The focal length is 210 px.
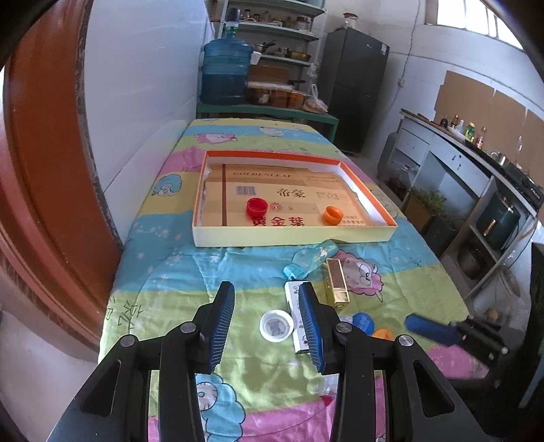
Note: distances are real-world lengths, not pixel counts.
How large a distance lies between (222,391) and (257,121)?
843 mm

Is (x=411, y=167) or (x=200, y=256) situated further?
(x=411, y=167)

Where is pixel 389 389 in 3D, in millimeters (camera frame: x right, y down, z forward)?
(46, 59, 52)

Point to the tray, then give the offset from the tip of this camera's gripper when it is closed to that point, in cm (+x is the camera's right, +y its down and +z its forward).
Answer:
[292,234], offset (3.0, -3.3, 12.7)

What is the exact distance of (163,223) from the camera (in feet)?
0.88

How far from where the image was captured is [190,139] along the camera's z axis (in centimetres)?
52.6

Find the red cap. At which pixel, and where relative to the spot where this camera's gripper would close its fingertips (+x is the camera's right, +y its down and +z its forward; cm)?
(257,206), offset (-1.6, -7.4, 18.7)

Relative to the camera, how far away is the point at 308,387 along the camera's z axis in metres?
0.15

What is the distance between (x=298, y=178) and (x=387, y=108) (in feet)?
7.68

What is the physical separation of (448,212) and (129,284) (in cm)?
161.3

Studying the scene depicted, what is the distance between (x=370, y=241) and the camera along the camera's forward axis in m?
0.30

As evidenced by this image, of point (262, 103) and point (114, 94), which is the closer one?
point (114, 94)

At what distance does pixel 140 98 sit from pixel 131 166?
4.55 inches

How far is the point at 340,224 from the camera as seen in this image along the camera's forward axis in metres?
0.32

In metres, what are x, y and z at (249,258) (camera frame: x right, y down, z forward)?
(-0.022, 0.030, 0.248)

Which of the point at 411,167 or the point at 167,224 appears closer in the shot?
the point at 167,224

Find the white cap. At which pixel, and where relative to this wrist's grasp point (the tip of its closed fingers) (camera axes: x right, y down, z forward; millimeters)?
(276, 325), offset (8, 53, 55)

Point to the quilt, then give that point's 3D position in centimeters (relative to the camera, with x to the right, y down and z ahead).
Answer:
[169,272], at (-11.0, 4.4, 21.5)

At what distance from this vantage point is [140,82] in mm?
217

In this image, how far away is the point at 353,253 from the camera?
279mm

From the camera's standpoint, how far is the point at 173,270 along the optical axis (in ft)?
0.71
